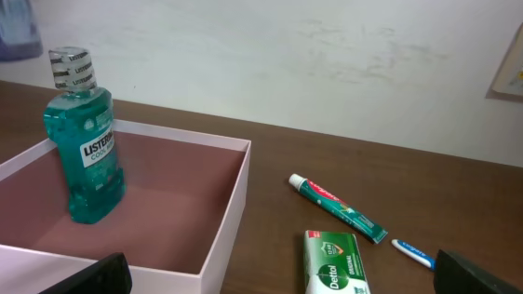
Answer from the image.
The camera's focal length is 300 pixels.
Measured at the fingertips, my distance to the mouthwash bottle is 25.5 cm.
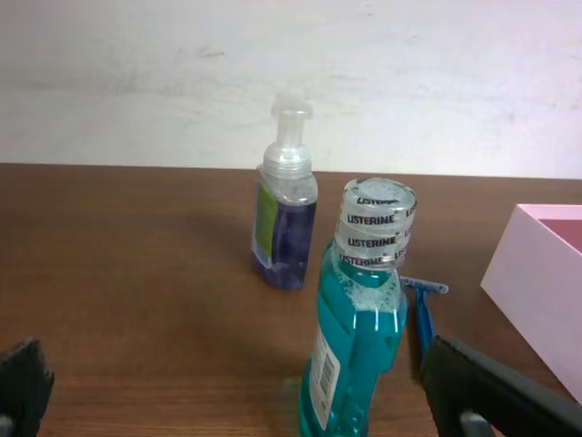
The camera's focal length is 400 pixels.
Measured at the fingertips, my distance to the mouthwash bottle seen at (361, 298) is 9.6 cm.
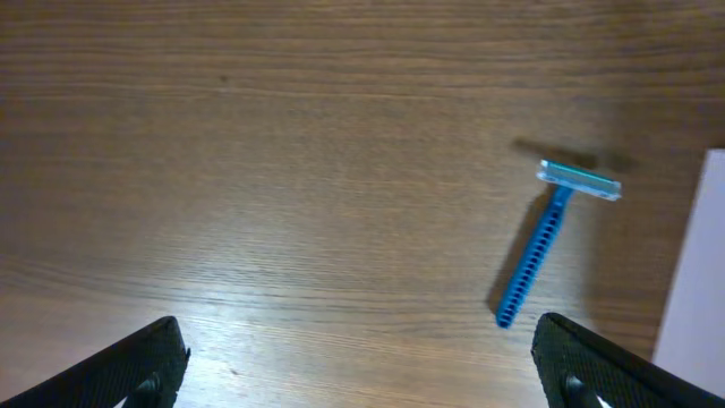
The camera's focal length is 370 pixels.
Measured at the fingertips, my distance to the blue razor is 16.4 cm.
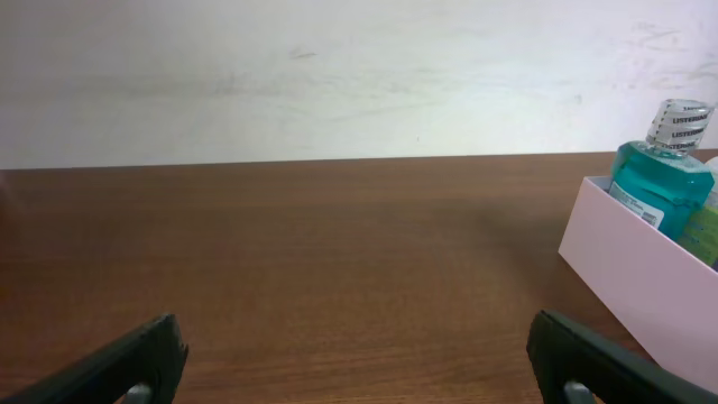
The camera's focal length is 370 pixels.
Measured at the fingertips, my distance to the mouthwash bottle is 31.0 cm.
